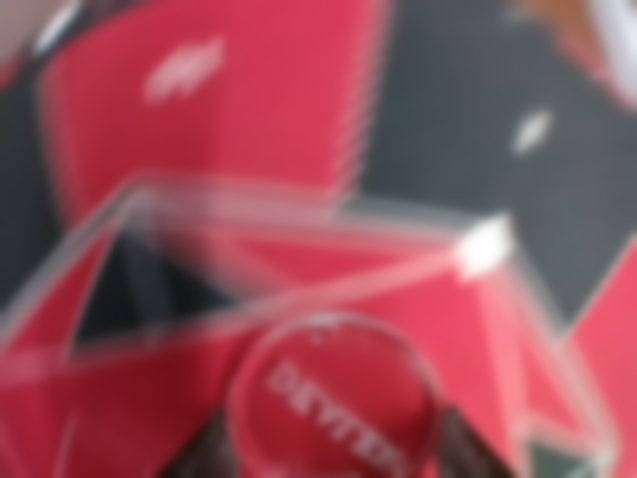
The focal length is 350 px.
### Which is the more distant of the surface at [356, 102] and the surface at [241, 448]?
surface at [356, 102]

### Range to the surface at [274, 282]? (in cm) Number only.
9.8

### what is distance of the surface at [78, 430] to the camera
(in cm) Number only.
9.4

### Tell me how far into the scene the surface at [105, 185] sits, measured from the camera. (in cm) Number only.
10.1

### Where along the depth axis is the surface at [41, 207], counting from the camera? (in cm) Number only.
10.1

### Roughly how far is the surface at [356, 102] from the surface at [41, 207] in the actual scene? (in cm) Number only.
11.6

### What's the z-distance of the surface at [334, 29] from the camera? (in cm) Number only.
10.4

